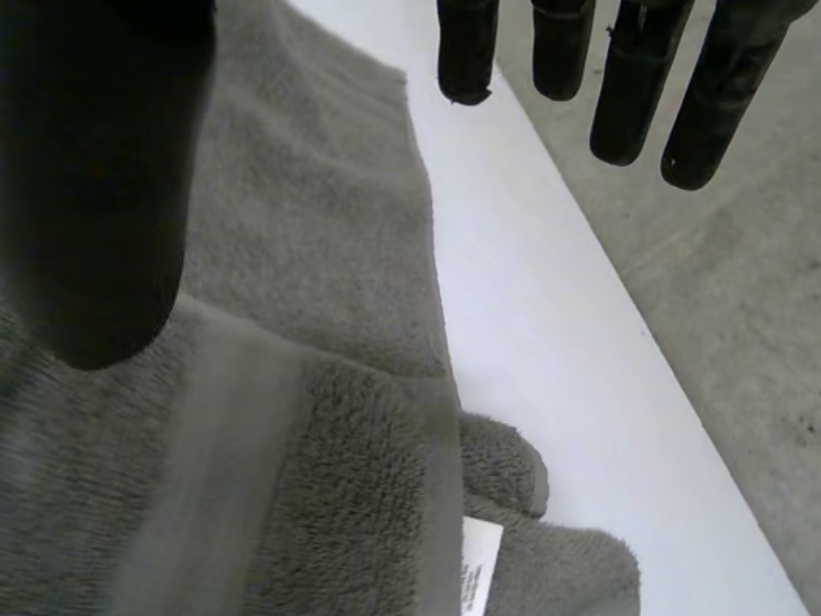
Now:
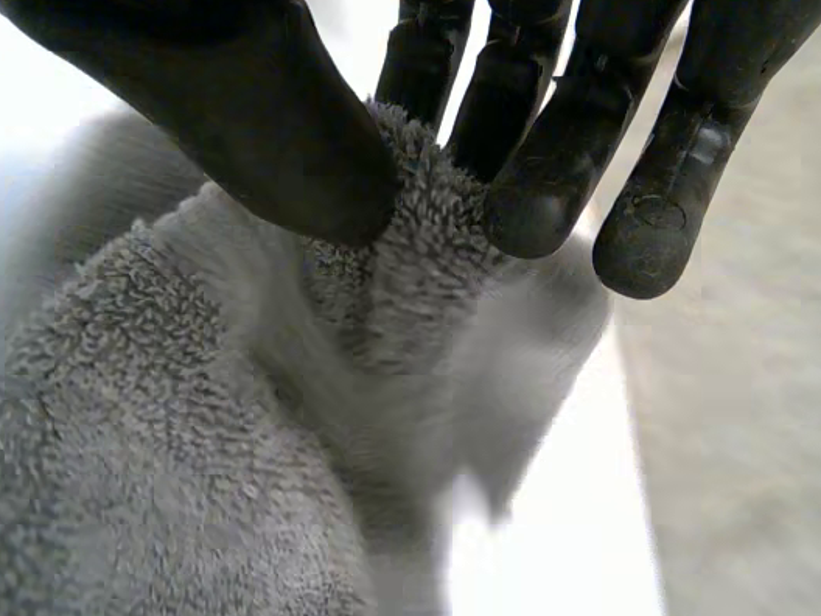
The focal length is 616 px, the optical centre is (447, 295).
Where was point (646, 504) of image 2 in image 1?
[619, 274]
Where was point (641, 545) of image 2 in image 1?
[619, 303]
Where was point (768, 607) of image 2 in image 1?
[747, 305]
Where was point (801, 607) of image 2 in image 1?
[773, 290]
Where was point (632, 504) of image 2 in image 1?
[598, 272]
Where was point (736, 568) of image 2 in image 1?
[710, 287]
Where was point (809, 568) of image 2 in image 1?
[769, 255]
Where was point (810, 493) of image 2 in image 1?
[750, 191]
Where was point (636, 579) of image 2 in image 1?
[617, 326]
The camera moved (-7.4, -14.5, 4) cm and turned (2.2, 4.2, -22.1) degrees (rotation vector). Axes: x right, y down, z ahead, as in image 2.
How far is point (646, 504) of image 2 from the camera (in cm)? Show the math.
In image 1: (619, 274)
Lens distortion: small
With the camera's turn undone = (619, 274) rotated by (-2.2, -4.2, 22.1) degrees = (563, 354)
Disparity in y = 354 - 504 = -150 px
Pixels from centre = 354 - 295 = 59 px
Depth = (focal length × move down - pixels from centre × move ahead) / disparity = (616 × (-14.5) - 59 × 4) / (-150) = (-8932 - 236) / (-150) = -9168 / (-150) = 61.1 cm
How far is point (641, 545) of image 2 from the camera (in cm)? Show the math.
In image 1: (619, 303)
Lens distortion: small
With the camera's turn undone = (619, 303) rotated by (-2.2, -4.2, 22.1) degrees = (553, 381)
Disparity in y = 381 - 545 = -164 px
Pixels from centre = 381 - 295 = 86 px
Depth = (focal length × move down - pixels from centre × move ahead) / disparity = (616 × (-14.5) - 86 × 4) / (-164) = (-8932 - 344) / (-164) = -9276 / (-164) = 56.6 cm
